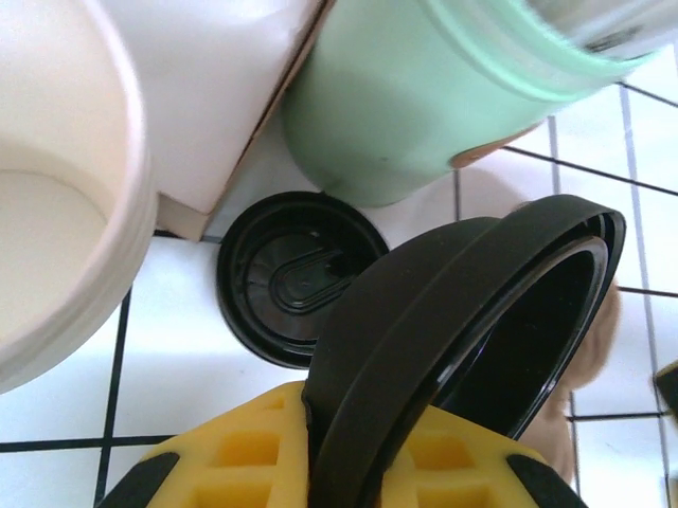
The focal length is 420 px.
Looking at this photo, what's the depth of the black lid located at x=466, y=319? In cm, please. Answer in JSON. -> {"answer_cm": 5.4}
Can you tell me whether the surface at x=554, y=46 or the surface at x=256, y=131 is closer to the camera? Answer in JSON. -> {"answer": "surface at x=554, y=46"}
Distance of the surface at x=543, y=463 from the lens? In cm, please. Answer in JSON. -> {"answer_cm": 6.2}
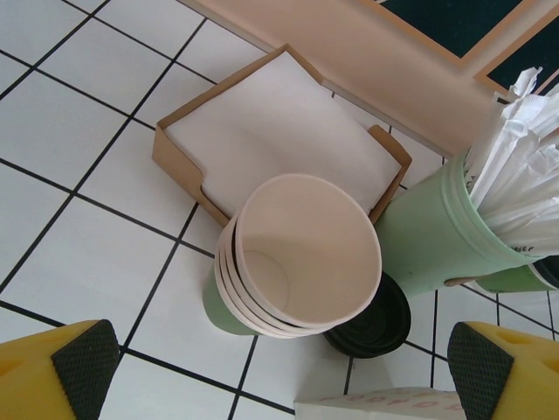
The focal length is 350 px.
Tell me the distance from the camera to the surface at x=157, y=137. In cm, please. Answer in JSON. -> {"answer_cm": 30.9}
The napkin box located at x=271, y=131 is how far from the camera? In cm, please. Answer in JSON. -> {"answer_cm": 36.1}
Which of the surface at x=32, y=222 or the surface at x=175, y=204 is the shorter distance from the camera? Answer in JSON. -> {"answer": "surface at x=32, y=222"}
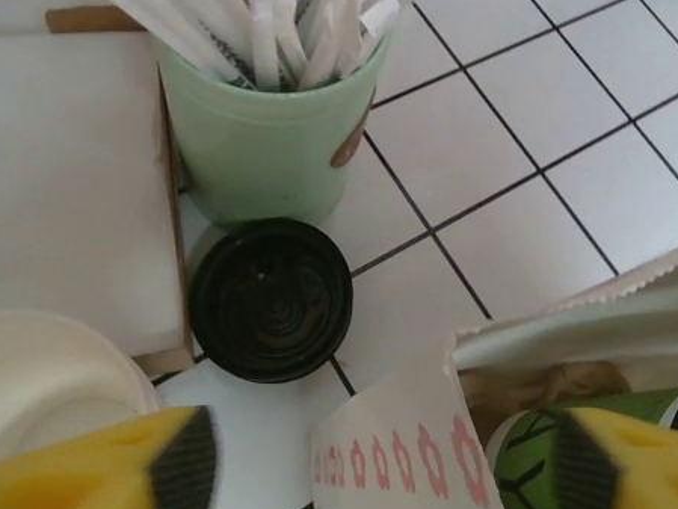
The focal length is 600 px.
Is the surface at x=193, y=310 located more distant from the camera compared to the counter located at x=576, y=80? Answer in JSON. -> {"answer": false}
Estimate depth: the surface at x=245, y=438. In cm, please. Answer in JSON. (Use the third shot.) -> {"answer_cm": 33.7}
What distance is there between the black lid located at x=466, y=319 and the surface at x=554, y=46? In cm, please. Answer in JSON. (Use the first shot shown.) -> {"answer_cm": 11.0}
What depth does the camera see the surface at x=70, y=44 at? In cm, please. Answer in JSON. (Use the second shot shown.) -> {"answer_cm": 36.1}
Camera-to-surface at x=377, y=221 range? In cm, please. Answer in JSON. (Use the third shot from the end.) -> {"answer_cm": 26.6}
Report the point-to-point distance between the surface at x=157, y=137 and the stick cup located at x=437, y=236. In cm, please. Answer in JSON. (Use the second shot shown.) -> {"answer_cm": 25.8}
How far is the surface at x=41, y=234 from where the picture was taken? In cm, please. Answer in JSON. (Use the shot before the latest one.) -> {"answer_cm": 27.9}
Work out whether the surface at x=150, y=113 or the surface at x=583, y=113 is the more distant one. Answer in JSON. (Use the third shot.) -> {"answer": "surface at x=583, y=113"}
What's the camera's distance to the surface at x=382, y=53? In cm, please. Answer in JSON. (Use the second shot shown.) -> {"answer_cm": 47.0}
